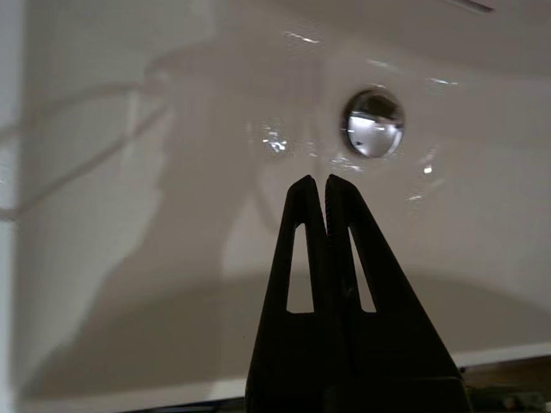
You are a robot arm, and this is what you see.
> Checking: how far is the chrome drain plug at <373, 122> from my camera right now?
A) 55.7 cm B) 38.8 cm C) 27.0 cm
B)
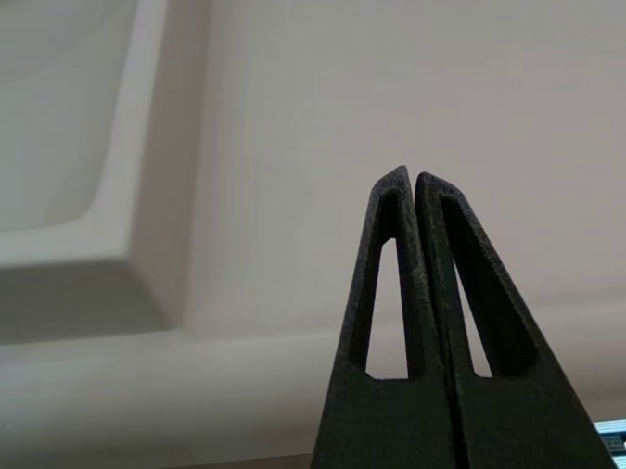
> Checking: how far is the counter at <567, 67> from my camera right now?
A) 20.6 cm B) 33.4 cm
B)
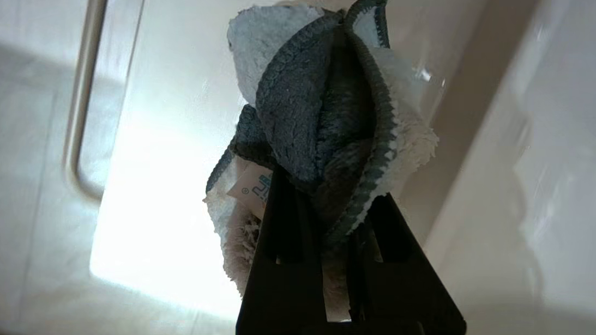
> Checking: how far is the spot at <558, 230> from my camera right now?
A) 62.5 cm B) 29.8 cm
B)
